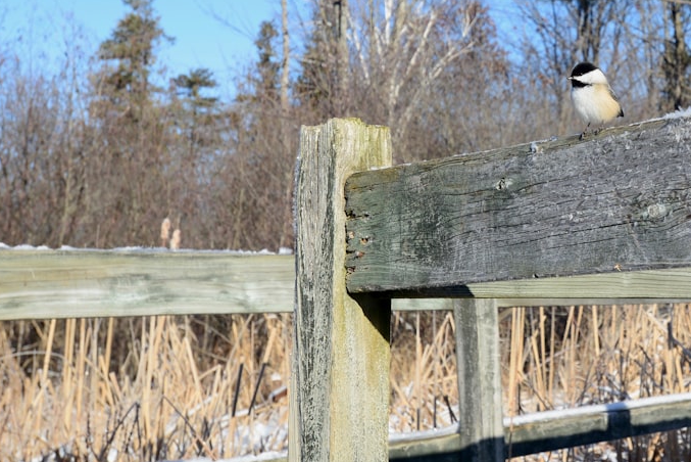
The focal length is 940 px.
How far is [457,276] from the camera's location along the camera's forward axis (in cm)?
131

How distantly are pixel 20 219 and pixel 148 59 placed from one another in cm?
2739

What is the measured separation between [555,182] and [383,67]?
10.4 metres

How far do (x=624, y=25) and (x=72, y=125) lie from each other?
21.3 metres

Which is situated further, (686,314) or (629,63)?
(629,63)

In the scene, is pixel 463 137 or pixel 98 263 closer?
pixel 98 263

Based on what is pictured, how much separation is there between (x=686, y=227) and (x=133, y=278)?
157 cm

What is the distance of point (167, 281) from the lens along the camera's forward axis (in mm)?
2388

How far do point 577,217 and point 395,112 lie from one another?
9.58 metres

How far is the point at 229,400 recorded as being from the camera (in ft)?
15.1

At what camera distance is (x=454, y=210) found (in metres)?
1.34

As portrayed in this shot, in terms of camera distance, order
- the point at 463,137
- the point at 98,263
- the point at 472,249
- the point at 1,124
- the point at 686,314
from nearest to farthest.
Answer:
the point at 472,249 → the point at 98,263 → the point at 686,314 → the point at 1,124 → the point at 463,137

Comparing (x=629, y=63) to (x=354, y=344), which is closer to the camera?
(x=354, y=344)

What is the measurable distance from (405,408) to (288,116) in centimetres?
556

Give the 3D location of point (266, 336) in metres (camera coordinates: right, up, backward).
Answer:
(-0.56, -0.76, -6.85)

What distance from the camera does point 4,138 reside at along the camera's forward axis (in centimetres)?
780

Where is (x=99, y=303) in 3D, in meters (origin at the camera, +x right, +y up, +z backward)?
(-0.59, -0.17, -2.29)

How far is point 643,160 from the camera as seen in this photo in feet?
3.67

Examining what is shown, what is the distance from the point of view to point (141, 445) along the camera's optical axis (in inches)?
144

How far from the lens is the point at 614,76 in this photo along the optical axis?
2150cm

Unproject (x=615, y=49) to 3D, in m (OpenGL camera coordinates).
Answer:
(7.01, 4.70, -24.16)

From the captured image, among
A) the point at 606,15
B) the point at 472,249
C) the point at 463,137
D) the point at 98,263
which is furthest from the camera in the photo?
the point at 606,15

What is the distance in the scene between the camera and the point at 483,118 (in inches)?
463
